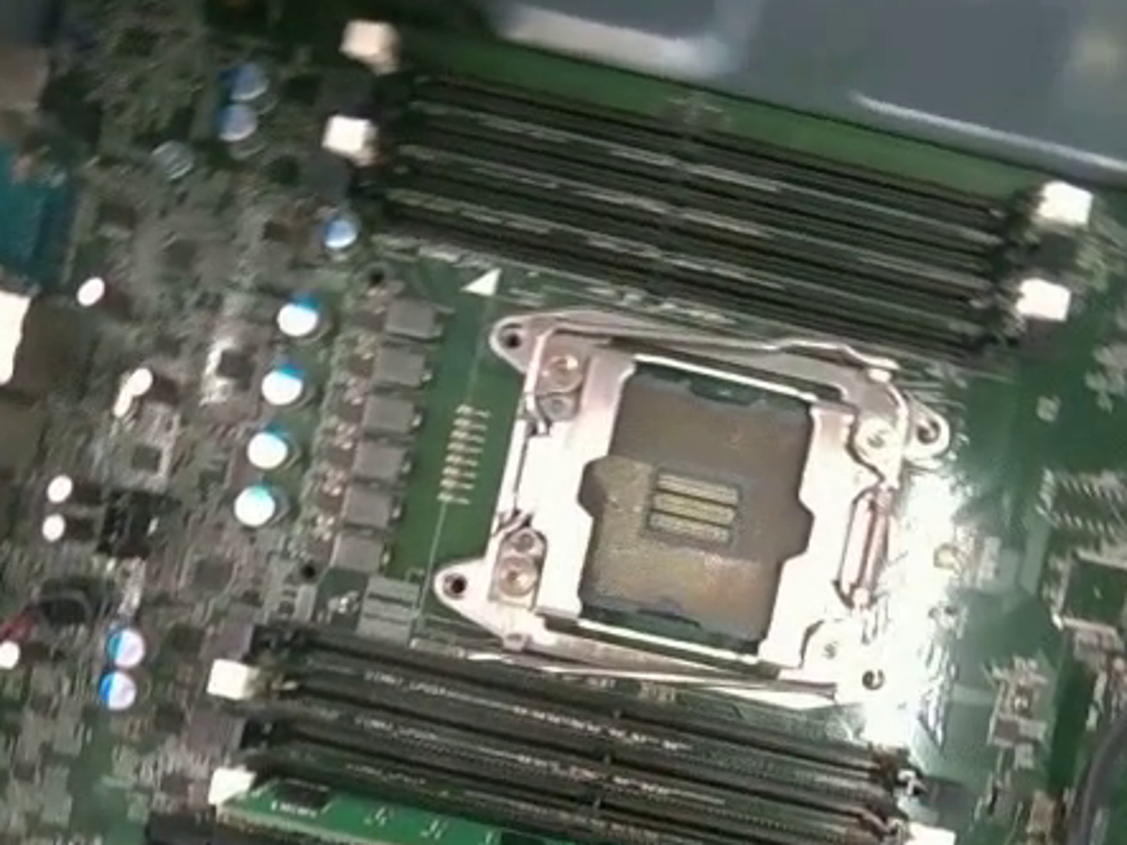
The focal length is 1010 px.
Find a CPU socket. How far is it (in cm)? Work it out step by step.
Location: (698, 497)
Opposite edges: (670, 681), (713, 335)
Size in the image = sqrt((713 - 670)^2 + (681 - 335)^2) = 349 px
Physical size ≈ 7.6 cm
Depth = focal length * physical size / size in the image = 1010 * 7.6 / 349 = 22.0 cm
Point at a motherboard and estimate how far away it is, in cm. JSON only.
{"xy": [563, 472], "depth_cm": 21.4}
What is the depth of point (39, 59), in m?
0.20
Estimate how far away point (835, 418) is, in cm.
21.7
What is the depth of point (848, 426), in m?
0.22
